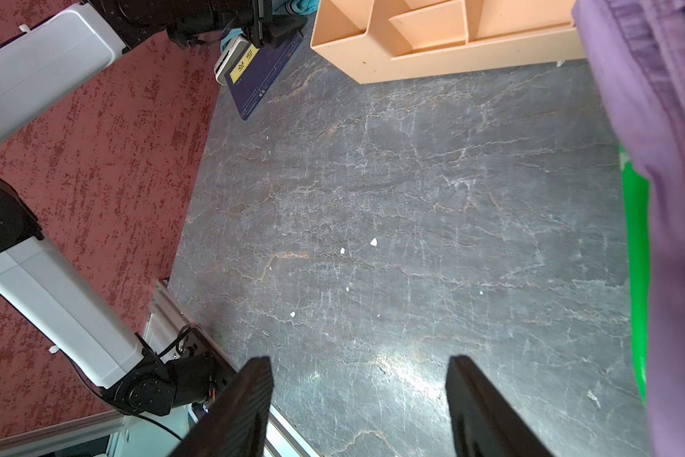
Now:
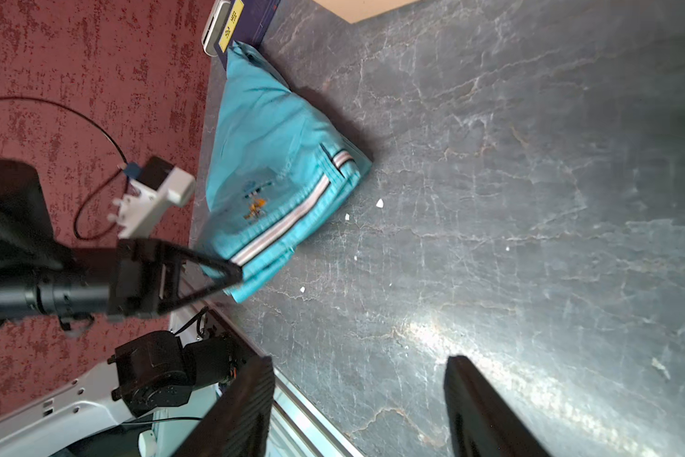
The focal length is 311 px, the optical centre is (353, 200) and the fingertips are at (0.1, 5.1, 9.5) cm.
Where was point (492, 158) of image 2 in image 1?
[473, 216]
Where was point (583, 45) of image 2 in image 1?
[546, 138]
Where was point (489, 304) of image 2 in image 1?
[463, 339]
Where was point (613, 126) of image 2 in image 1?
[566, 203]
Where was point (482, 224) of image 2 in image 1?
[461, 270]
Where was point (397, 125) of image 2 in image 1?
[395, 177]
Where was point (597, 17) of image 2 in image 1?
[557, 119]
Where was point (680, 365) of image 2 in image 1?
[608, 397]
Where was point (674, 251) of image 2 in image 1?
[605, 306]
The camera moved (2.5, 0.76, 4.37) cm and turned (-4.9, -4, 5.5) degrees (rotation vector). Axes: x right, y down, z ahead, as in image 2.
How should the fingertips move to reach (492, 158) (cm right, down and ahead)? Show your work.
Same point in image 1: (473, 216)
Lens distortion: small, but non-square pixels can throw off triangulation
Depth by eye: about 24.6 cm
Right of the camera: about 11.0 cm
Down from the camera: about -3.1 cm
From the fingertips = (right, down, depth) - fingertips = (11.0, -3.1, 24.6) - (0.1, 5.1, 9.5) = (10.9, -8.2, 15.1) cm
Would the fingertips close on that exact spot? no
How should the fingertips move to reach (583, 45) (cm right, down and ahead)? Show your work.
Same point in image 1: (546, 138)
Lens distortion: small, but non-square pixels can throw off triangulation
Depth by eye: about 20.9 cm
Right of the camera: about 15.5 cm
Down from the camera: about -9.7 cm
From the fingertips = (right, down, depth) - fingertips = (15.5, -9.7, 20.9) - (0.1, 5.1, 9.5) = (15.4, -14.8, 11.4) cm
Would the fingertips close on that exact spot? no
